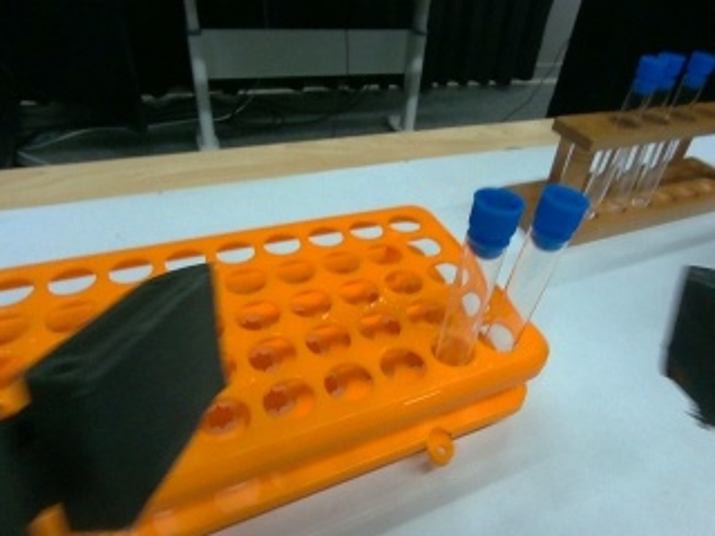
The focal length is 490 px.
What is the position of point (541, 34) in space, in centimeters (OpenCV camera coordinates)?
(96.9, -122.4, 246.1)

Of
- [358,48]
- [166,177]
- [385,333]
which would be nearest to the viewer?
[385,333]

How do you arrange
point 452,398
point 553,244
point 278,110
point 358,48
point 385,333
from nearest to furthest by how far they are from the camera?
point 553,244 < point 452,398 < point 385,333 < point 358,48 < point 278,110

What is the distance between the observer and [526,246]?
0.567 feet

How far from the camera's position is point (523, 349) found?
0.196 metres

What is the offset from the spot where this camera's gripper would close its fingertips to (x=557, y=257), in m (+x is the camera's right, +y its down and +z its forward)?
(0.053, -0.011, 0.058)

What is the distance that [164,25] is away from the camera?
1868 millimetres

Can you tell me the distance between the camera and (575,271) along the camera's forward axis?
0.319 meters

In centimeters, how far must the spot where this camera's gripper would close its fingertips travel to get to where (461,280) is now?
6.2

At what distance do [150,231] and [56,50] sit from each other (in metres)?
1.578

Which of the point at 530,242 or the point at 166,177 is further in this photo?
the point at 166,177

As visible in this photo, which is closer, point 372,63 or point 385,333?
point 385,333

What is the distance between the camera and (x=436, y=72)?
7.732ft

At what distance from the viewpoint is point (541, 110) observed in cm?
231.5

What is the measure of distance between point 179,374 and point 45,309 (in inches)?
6.36

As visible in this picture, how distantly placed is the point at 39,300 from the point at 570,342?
259mm

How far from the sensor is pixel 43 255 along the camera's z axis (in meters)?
0.300

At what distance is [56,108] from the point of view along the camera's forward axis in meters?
1.737

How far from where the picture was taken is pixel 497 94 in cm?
242.6

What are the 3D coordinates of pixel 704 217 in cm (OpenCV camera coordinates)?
(29.6, -4.3, 38.6)

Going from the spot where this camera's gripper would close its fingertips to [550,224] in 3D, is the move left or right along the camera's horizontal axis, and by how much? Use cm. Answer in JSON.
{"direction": "right", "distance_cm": 4.6}

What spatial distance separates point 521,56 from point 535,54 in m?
0.077

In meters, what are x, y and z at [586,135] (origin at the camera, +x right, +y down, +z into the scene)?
(0.141, -0.082, 0.286)

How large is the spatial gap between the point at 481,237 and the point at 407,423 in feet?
0.255

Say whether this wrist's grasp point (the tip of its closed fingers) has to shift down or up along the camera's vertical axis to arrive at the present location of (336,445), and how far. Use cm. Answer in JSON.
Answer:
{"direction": "down", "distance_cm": 5.5}

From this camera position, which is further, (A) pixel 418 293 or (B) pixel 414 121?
(B) pixel 414 121

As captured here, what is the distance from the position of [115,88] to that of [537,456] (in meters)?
1.647
